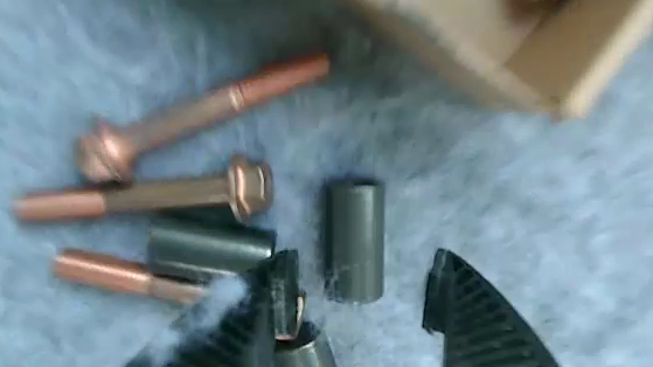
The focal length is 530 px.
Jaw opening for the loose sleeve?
1.8 centimeters
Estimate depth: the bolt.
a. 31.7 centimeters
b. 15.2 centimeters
b.
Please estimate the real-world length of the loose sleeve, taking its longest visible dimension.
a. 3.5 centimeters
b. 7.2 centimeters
a.
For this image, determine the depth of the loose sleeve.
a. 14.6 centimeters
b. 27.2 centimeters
a.
